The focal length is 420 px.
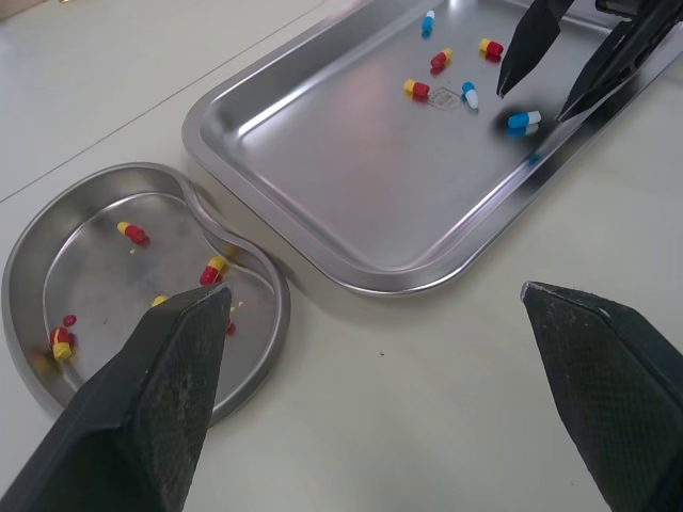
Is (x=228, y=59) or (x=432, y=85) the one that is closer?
(x=432, y=85)

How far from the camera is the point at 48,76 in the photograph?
370 millimetres

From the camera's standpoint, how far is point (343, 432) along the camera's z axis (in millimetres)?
176

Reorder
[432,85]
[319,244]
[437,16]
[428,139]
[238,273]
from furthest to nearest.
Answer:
1. [437,16]
2. [432,85]
3. [428,139]
4. [238,273]
5. [319,244]

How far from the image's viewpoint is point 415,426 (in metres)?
0.174

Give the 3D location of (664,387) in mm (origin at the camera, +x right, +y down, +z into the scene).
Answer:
(46, 19, 60)

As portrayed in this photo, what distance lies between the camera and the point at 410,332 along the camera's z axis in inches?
7.74

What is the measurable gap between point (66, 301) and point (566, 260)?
26.5 cm

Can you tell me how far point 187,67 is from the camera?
34.9cm

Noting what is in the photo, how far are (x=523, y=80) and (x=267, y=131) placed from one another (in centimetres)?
17.7

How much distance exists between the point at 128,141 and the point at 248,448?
0.785ft

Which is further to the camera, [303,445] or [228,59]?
[228,59]

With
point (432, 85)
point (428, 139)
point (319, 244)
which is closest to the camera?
point (319, 244)

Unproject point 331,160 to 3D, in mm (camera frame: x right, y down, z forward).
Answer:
(-8, -61, 264)

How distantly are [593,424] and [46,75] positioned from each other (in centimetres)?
47.2

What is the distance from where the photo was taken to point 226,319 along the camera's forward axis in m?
0.101

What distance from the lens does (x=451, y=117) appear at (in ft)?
0.893

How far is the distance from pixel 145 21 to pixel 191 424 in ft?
1.476

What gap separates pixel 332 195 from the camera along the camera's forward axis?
0.248 m

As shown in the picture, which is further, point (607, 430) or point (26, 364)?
point (26, 364)

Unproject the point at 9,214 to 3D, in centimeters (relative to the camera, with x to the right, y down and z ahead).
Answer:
(-22.4, -2.8, 27.7)

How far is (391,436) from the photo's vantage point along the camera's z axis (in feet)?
0.568

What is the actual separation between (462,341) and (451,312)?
0.050 feet
